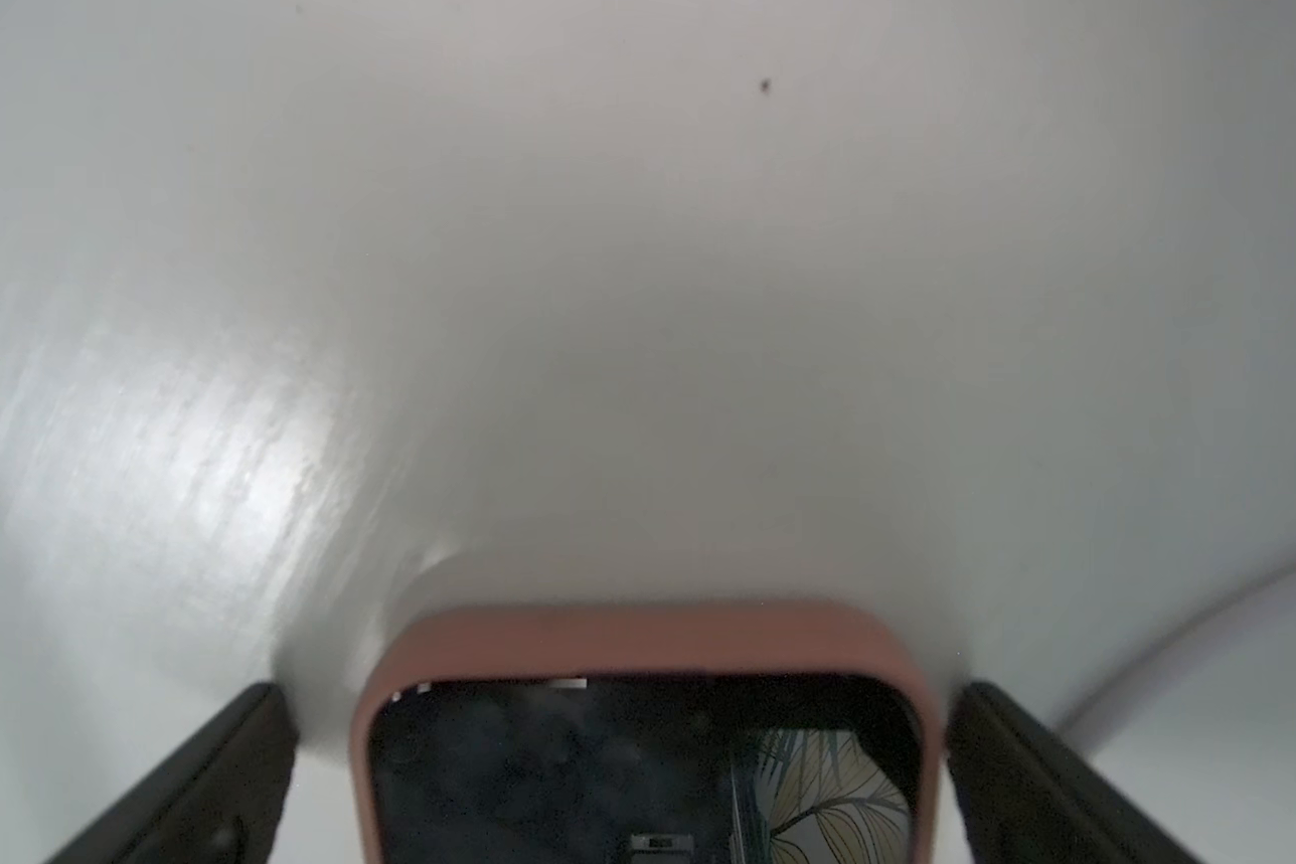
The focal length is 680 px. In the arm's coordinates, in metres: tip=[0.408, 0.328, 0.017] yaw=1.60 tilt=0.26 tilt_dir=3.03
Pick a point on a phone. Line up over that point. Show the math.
Phone: at (624, 774)
Going straight down, the gripper lands at: (621, 717)
Gap right in the picture ≈ 0.000 m
Gap up in the picture ≈ 0.000 m
Picture right, in the arm's axes = (cos(yaw), sin(yaw)) = (cos(1.60), sin(1.60)) = (-0.029, 1.000)
Picture up, in the arm's axes = (-sin(yaw), cos(yaw)) = (-1.000, -0.029)
Move = gap right · picture right + gap up · picture up = 0.000 · (-0.029, 1.000) + 0.000 · (-1.000, -0.029) = (0.000, 0.000) m
New position = tip + move = (0.408, 0.328) + (0.000, 0.000) = (0.408, 0.328) m
Length of the move = √(0.000² + 0.000²) = 0.000 m
Lined up to begin with (within 0.02 m)? 0.000 < 0.02, so yes
